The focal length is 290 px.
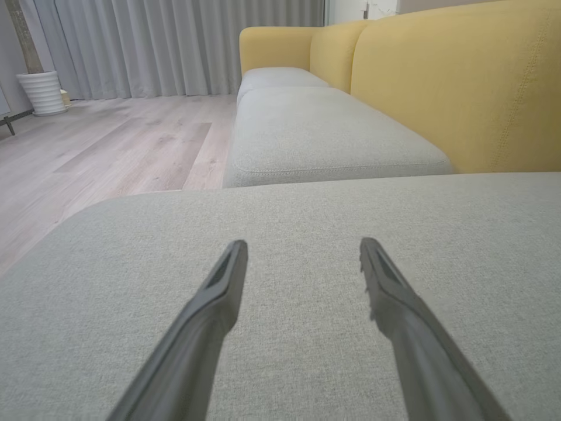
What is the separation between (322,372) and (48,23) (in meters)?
4.365

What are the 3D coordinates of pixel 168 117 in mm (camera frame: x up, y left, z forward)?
(821, 987, 2615)

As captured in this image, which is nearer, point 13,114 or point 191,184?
point 191,184

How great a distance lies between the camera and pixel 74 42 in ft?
10.580

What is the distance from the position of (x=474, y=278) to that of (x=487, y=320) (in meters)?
0.048

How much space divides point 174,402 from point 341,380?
0.174 meters

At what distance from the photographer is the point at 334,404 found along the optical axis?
0.182 meters

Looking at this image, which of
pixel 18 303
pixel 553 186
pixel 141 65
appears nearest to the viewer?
pixel 18 303

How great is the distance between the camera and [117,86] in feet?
11.403

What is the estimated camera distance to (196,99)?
331.3cm

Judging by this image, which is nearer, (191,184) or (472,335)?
(472,335)

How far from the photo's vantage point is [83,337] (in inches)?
9.39

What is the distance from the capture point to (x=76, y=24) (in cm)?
314.4

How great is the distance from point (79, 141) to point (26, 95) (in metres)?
1.395

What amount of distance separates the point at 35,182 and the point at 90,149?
46.4cm

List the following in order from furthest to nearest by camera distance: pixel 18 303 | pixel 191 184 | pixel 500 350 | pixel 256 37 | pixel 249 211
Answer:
pixel 256 37, pixel 191 184, pixel 249 211, pixel 18 303, pixel 500 350

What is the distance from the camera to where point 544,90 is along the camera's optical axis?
53.3cm

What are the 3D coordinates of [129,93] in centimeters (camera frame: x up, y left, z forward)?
(138.2, 178.5, 353.0)

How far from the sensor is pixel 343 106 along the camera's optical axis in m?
1.043

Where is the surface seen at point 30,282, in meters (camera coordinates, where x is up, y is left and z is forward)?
(-0.077, 0.266, 0.310)

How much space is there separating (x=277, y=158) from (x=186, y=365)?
2.025 ft

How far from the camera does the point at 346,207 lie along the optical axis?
0.386 m

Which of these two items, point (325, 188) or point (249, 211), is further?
point (325, 188)
